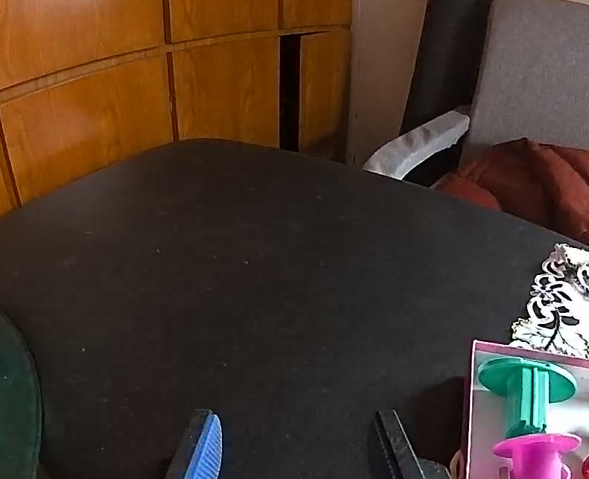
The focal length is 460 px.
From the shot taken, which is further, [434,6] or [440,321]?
[434,6]

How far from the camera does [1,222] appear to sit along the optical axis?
1.878 feet

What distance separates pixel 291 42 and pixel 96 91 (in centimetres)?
60.7

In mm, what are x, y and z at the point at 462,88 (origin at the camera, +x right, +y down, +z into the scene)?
(427, -398, 1079)

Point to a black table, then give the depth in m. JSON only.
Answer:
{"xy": [229, 287], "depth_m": 0.425}

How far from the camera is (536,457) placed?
21.4 cm

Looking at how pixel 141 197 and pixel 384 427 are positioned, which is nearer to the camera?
pixel 384 427

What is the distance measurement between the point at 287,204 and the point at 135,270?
0.210 m

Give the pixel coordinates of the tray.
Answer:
(475,376)

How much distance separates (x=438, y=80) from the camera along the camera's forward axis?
1116 millimetres

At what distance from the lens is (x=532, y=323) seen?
0.371 meters

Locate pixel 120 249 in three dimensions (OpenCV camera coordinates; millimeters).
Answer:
(-196, 8, 491)

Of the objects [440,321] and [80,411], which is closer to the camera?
[80,411]

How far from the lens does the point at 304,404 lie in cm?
30.3

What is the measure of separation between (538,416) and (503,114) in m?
0.912

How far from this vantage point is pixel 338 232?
51.4 centimetres

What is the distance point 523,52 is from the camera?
924mm

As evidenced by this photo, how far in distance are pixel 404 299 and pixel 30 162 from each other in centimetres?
64.6

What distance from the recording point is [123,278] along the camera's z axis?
442mm
